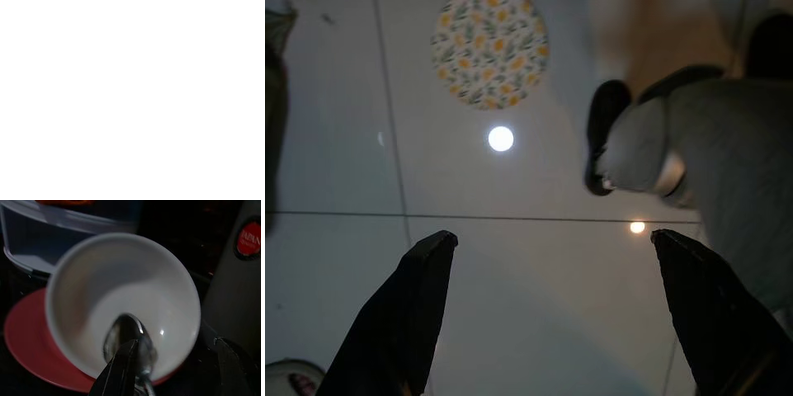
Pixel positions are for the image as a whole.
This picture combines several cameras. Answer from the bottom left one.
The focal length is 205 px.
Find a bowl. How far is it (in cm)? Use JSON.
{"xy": [126, 292], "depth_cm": 23.2}
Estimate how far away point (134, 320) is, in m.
0.220
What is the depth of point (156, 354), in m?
0.217
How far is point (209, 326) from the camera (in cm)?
30.3
